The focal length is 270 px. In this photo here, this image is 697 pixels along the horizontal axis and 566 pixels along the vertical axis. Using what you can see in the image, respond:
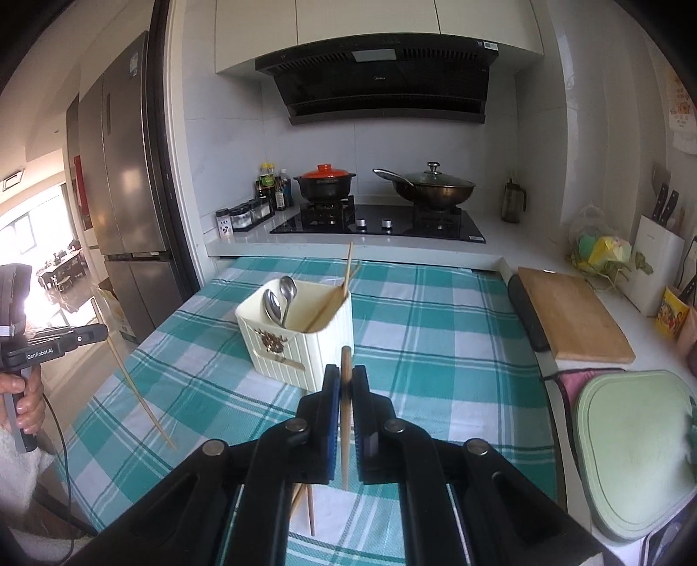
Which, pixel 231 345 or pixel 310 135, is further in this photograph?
pixel 310 135

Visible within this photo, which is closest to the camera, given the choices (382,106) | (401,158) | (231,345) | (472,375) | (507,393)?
(507,393)

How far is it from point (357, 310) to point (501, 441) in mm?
399

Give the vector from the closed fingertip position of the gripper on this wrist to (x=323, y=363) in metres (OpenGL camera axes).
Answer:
(-0.029, -0.053, -0.245)

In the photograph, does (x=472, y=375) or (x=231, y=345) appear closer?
(x=472, y=375)

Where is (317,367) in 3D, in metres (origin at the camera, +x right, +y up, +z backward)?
(-0.037, -0.095, -0.374)

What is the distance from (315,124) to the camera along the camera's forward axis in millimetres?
1107

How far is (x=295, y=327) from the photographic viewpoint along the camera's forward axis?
1.569ft

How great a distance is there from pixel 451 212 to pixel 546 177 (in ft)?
1.34

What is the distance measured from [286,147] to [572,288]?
1349 millimetres

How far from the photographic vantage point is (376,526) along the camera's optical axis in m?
0.23

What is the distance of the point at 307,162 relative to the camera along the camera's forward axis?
48.04 inches

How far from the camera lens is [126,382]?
0.41 meters

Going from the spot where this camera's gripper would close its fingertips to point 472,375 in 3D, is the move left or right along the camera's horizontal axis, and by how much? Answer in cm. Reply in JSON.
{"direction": "right", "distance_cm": 21.8}

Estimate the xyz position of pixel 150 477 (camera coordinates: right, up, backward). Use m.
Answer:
(-0.290, -0.265, -0.255)

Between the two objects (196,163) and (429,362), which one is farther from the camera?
(196,163)

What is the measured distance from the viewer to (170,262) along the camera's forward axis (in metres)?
0.95

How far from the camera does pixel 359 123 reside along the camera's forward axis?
1058 mm

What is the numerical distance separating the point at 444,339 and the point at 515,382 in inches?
6.57

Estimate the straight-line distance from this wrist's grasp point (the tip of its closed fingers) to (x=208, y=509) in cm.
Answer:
9.5

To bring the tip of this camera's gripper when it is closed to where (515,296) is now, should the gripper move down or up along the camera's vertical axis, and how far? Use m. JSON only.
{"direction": "up", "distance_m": 0.047}

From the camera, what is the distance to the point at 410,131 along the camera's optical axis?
1020mm

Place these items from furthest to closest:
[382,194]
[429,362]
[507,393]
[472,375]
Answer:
1. [382,194]
2. [429,362]
3. [472,375]
4. [507,393]

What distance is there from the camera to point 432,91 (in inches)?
30.93

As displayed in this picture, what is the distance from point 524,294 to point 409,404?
1.188 feet

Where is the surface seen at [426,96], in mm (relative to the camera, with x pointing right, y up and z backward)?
(336, 832, -815)

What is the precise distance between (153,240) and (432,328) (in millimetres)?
1123
